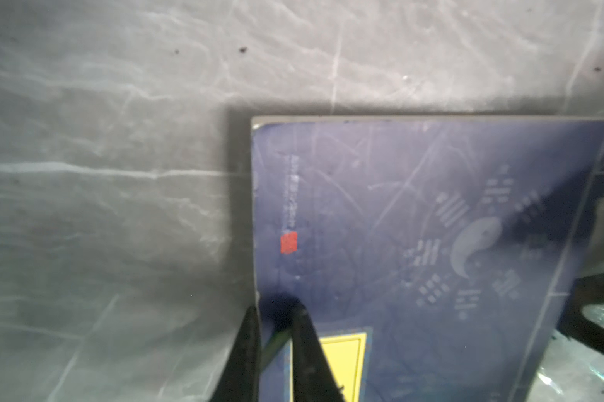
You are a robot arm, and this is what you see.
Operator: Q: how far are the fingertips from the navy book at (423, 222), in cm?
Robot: 5.9
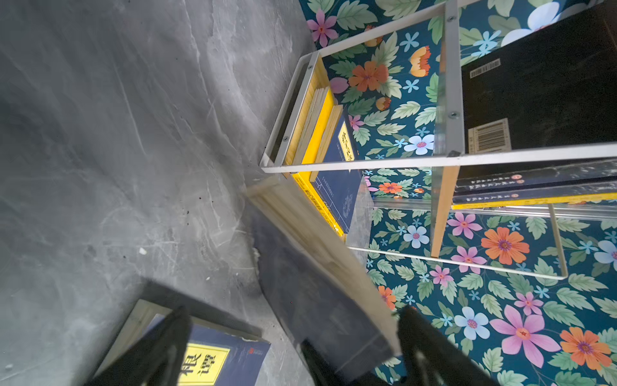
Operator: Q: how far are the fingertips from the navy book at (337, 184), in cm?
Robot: 27.2
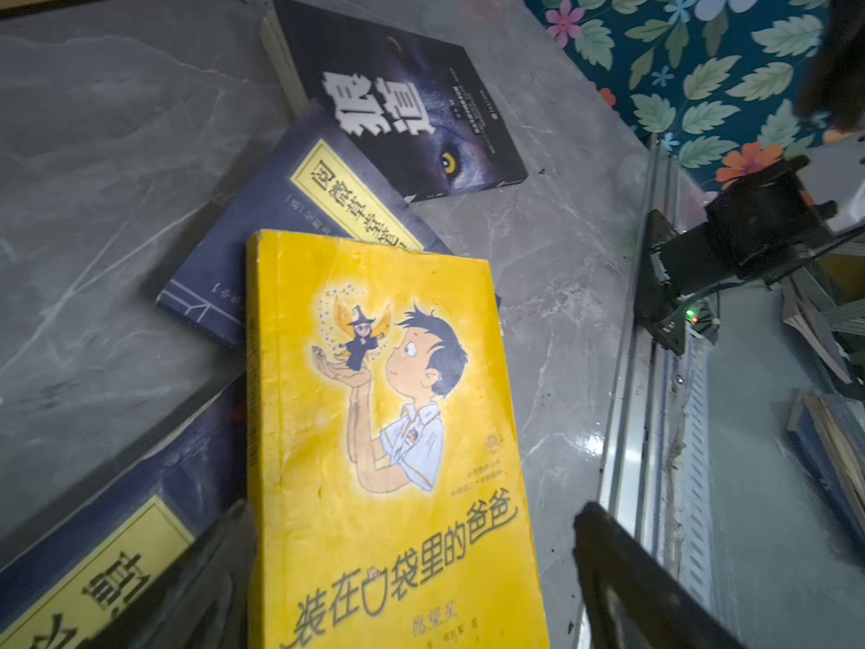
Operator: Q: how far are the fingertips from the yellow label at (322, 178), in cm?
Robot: 18.5
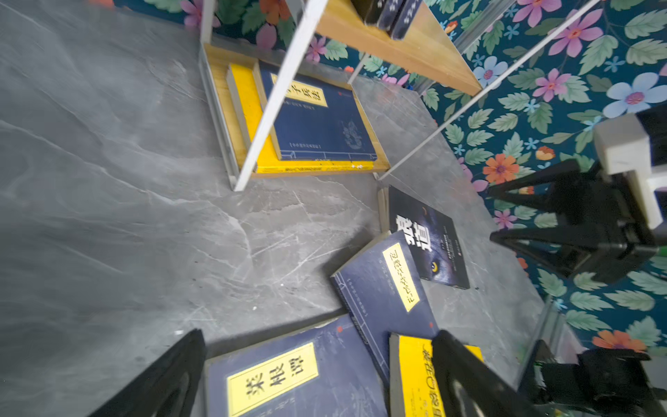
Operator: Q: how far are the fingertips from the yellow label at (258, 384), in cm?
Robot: 15.7
